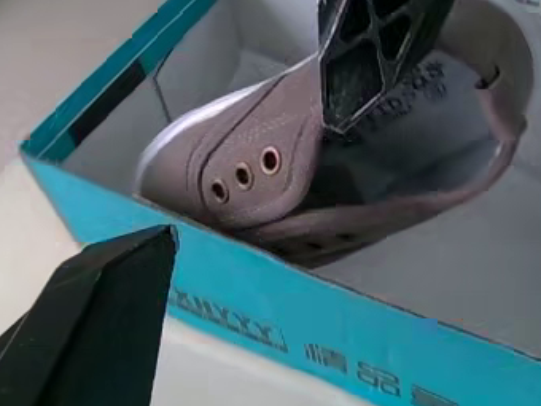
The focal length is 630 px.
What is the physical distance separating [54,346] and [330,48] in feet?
0.333

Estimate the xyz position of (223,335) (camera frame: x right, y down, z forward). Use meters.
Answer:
(-0.017, 0.050, 0.236)

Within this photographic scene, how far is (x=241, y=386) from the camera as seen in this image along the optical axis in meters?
0.228

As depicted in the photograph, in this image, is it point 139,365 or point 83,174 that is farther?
point 83,174

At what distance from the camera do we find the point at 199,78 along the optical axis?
287 mm

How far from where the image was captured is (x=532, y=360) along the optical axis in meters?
0.144

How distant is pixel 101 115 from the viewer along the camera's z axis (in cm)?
24.1

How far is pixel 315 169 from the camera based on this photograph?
180 millimetres

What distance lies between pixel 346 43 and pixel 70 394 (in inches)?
4.08

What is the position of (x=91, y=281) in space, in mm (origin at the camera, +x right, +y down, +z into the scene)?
(-21, 9, 78)

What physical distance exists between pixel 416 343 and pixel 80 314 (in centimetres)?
11.6

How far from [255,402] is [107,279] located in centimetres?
15.8

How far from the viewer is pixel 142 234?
0.331 feet

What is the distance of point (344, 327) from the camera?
0.182 metres

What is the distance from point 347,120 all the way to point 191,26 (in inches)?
5.48

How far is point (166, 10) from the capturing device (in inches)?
10.32

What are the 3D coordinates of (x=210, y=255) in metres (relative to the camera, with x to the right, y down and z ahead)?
(-0.017, 0.016, 0.188)

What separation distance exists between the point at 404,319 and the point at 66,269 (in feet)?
0.330

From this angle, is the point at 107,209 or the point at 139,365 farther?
the point at 107,209

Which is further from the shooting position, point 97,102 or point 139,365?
point 97,102

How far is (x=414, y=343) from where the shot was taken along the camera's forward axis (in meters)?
0.168
